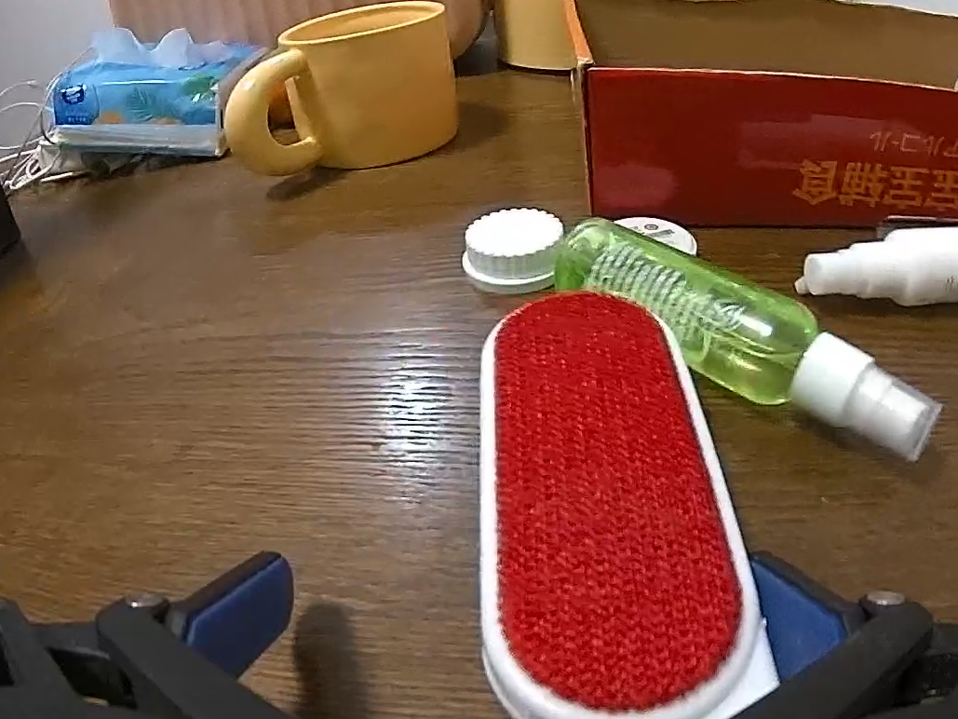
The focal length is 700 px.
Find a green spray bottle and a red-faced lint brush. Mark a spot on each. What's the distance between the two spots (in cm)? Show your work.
Green spray bottle: at (715, 317), depth ≈ 19.7 cm
Red-faced lint brush: at (602, 501), depth ≈ 14.1 cm
Gap across the image ≈ 5.9 cm
Depth gap = 19.7 − 14.1 = 5.6 cm
Distance = √(gap across the image² + depth gap²) = √(5.9² + 5.6²) = 8.1 cm
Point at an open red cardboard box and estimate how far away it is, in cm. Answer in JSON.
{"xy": [845, 158], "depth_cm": 25.6}
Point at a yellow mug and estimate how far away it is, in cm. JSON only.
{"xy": [372, 82], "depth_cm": 33.4}
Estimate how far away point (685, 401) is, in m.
0.161
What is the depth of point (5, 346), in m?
0.271
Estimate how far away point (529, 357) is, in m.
0.178
